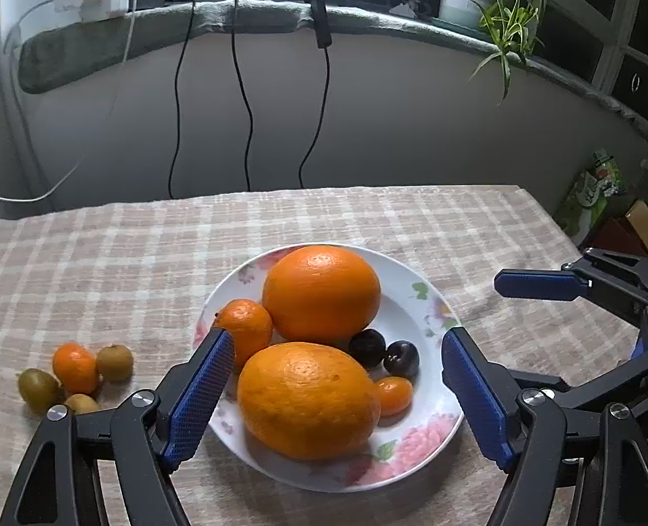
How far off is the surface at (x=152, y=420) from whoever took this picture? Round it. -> approximately 3 in
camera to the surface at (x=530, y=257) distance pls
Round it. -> approximately 13 in
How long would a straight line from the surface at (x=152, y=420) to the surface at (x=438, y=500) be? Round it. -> approximately 7 in
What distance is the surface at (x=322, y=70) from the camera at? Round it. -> approximately 15 in
